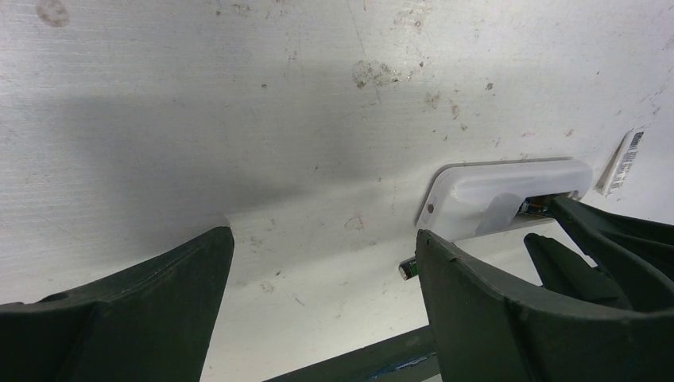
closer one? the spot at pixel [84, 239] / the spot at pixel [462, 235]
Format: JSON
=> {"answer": "spot at pixel [84, 239]"}
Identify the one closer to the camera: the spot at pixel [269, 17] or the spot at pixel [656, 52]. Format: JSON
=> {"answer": "spot at pixel [269, 17]"}
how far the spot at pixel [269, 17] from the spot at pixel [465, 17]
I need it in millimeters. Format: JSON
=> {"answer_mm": 80}
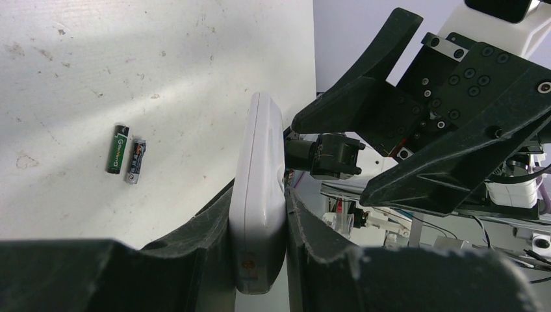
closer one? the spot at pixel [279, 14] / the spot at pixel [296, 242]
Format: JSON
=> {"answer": "spot at pixel [296, 242]"}
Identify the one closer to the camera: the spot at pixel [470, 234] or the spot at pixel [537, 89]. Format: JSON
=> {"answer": "spot at pixel [537, 89]"}
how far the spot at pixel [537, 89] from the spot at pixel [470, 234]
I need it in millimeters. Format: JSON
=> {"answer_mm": 772}
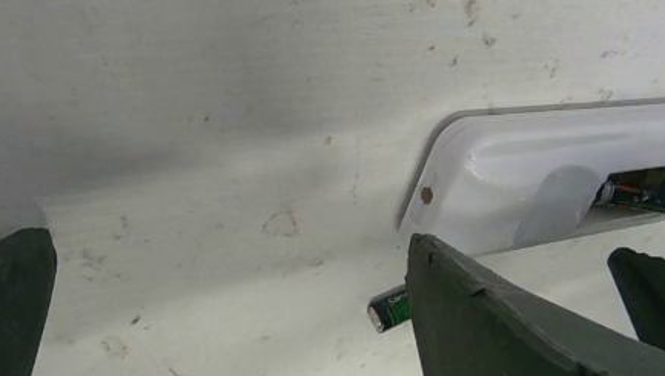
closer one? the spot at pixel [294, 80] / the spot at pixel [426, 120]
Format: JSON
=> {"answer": "spot at pixel [294, 80]"}
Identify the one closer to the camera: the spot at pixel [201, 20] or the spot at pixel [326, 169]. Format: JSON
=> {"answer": "spot at pixel [201, 20]"}
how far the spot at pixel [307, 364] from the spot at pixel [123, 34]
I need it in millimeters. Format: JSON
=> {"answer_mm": 152}
